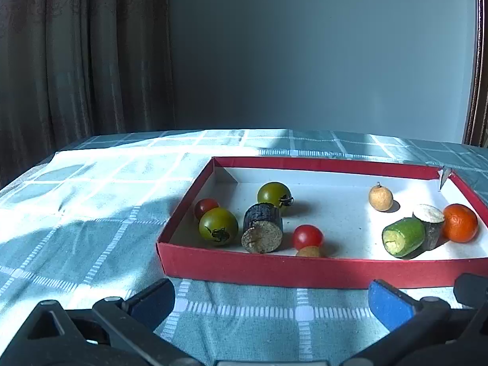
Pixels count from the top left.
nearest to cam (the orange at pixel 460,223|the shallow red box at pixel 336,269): the shallow red box
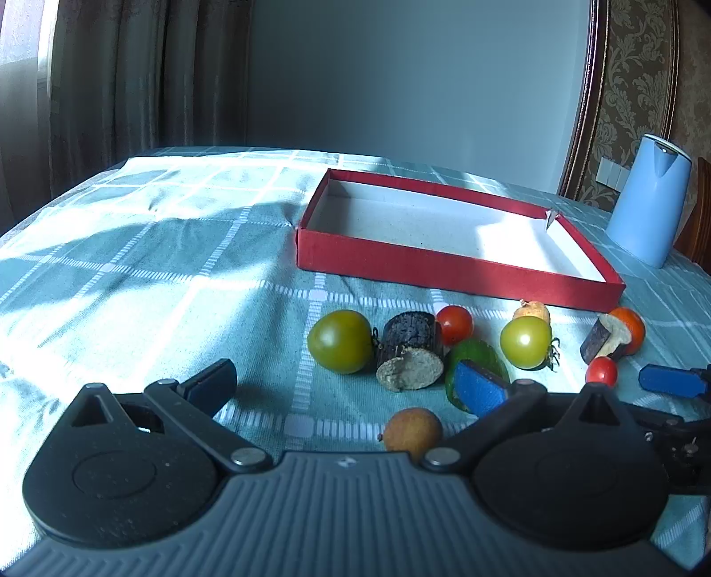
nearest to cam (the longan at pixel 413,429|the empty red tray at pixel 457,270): the longan
